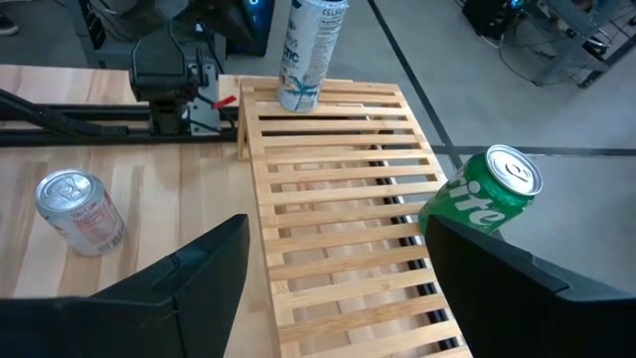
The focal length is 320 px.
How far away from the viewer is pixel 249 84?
0.45m

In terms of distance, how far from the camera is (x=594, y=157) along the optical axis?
2.38 metres

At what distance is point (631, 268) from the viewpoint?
1810 millimetres

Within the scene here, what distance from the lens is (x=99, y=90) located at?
1.923 feet

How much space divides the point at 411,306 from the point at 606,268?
7.002 feet

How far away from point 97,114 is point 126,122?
0.144 ft

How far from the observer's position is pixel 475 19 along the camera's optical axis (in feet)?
10.40

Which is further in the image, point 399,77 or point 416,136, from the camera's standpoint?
point 399,77

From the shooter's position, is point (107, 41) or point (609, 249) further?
point (609, 249)

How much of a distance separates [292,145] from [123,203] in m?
0.28

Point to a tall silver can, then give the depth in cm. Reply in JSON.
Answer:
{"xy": [309, 45], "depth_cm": 35.2}

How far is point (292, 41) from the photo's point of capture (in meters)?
0.35

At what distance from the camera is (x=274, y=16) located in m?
2.49

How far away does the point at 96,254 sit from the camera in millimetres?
424

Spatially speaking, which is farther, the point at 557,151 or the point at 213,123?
the point at 557,151

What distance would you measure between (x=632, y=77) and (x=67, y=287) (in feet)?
15.79

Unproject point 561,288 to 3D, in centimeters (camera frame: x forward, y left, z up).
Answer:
(6.0, -4.6, -2.1)

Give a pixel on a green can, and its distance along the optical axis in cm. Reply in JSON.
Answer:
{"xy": [488, 199], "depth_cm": 28.1}

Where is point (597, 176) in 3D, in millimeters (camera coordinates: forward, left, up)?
(2254, -1984, -3)
